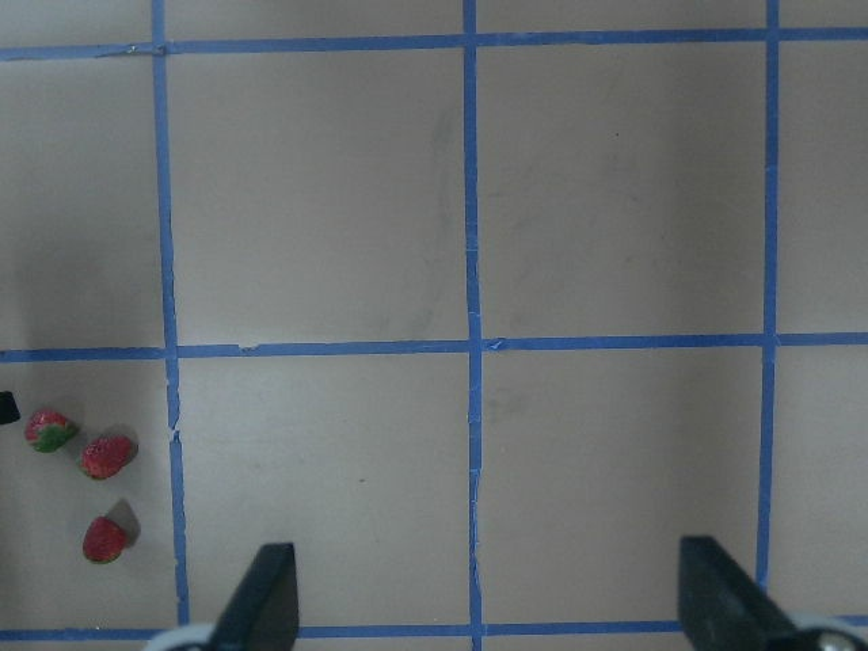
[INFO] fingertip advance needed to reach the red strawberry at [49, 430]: 31.1 cm
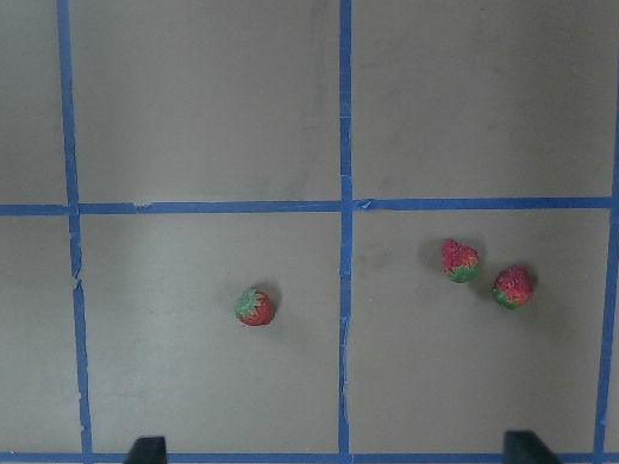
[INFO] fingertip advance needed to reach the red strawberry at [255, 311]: 30.8 cm
